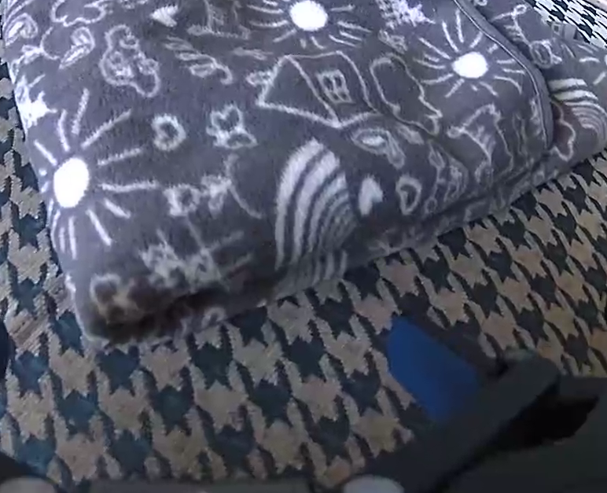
| depth at the folded blanket @ (263,105) (centimetres) | 19.8 |
| real distance point (95,56) to the folded blanket @ (263,105) (centimetres) | 6.6 |
| which farther point (297,296) or point (28,483) | point (297,296) |
| point (331,18) camera distance (centimetres) | 24.6 |
| measured depth of point (95,56) (centimetres) | 19.7 |
| range to point (139,223) (centimetres) | 16.9 |
| camera depth of point (338,330) (centimetres) | 22.3 |
| distance camera to point (385,33) (centimetres) | 25.9 |
